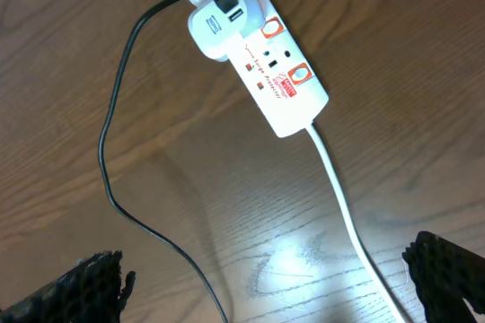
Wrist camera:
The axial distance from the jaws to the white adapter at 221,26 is 21.6cm.
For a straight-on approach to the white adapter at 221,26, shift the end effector 3.1cm left and 7.2cm up.
